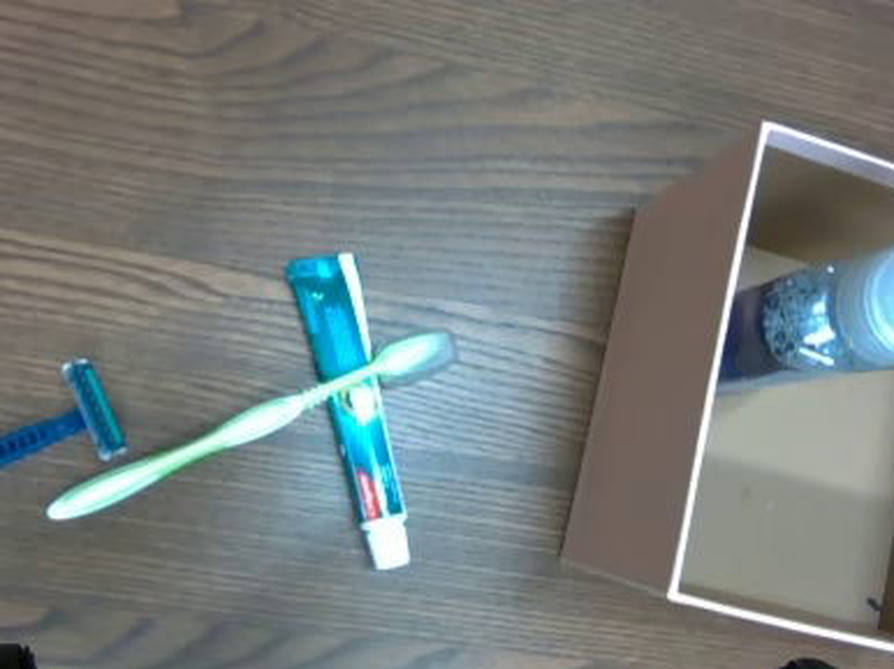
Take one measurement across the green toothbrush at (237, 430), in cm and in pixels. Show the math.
True size ≈ 18.9 cm
Opposite edges: (49, 508), (452, 341)
Apparent size = √((452 − 49)² + (508 − 341)²) = 436 px
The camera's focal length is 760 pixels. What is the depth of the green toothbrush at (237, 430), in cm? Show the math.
Depth = focal length × true size ÷ apparent size = 760 × 18.9 ÷ 436 = 32.9 cm
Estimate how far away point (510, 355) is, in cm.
36.9
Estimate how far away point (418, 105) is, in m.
0.37
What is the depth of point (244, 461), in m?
0.34
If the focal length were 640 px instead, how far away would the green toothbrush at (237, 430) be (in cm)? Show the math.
Depth = focal length × true size ÷ apparent size = 640 × 18.9 ÷ 436 = 27.7 cm
